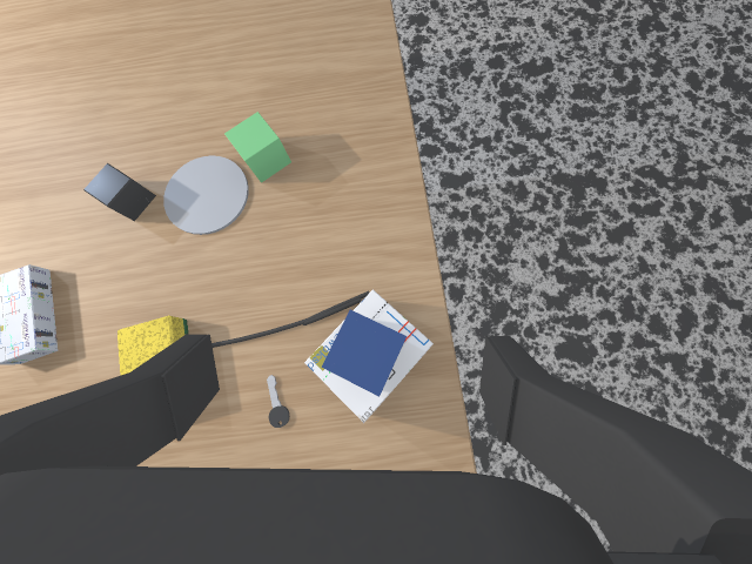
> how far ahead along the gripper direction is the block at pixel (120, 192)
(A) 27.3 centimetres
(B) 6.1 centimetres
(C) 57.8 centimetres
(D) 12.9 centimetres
(A) 27.3 centimetres
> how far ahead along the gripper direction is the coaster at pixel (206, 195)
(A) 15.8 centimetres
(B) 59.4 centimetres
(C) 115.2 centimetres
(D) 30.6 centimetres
(D) 30.6 centimetres
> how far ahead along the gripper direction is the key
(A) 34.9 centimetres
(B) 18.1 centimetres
(B) 18.1 centimetres
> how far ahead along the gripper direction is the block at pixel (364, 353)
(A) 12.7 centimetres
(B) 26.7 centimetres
(A) 12.7 centimetres
